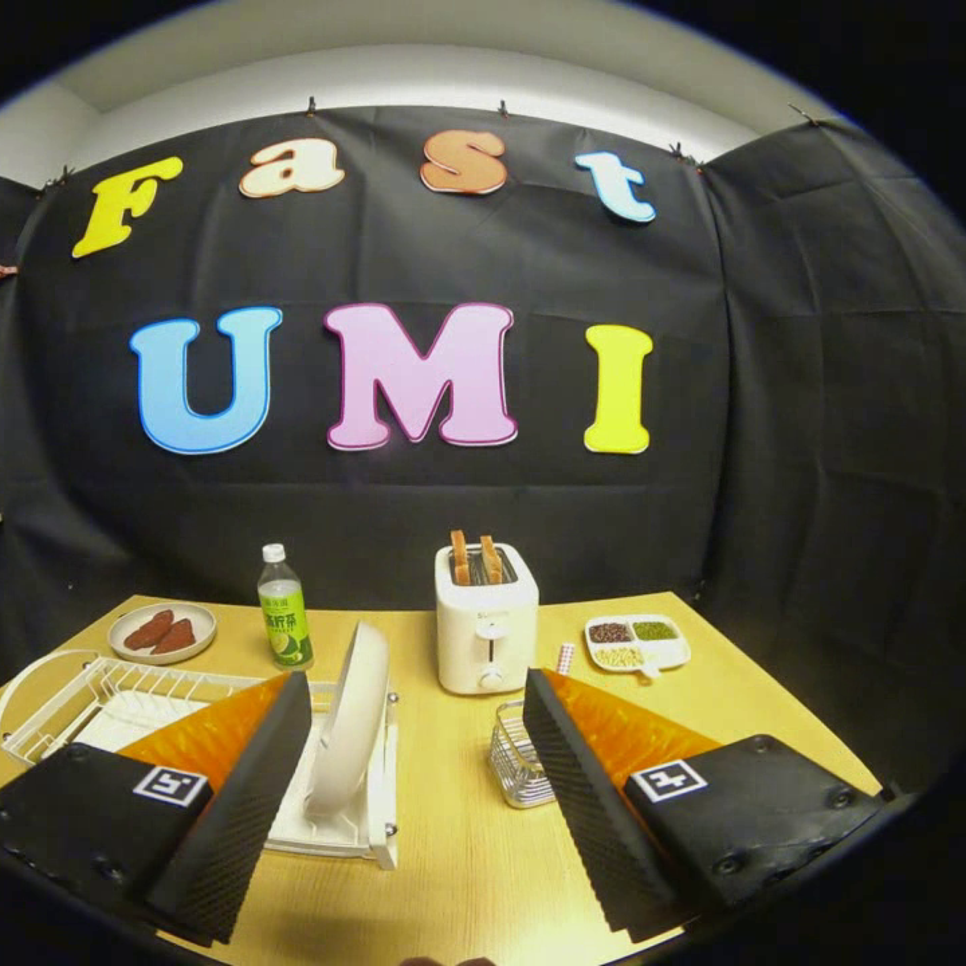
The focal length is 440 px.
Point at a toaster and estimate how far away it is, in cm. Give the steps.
Position in the image: (486, 612)
Opposite edges: (437, 621), (536, 617)
Size in pixels = sqrt((536 - 437)^2 + (621 - 617)^2) = 99 px
Actual size: about 11.4 cm
Distance from the camera = focal length * actual size / size in pixels = 440 * 11.4 / 99 = 50.7 cm
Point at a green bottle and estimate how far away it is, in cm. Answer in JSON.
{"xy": [278, 585], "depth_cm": 54.1}
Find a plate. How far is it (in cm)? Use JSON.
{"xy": [188, 612], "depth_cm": 69.8}
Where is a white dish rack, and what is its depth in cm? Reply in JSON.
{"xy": [122, 699], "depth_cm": 42.8}
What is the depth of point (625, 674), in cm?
52.0
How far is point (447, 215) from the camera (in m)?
0.70
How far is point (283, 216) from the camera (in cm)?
66.8
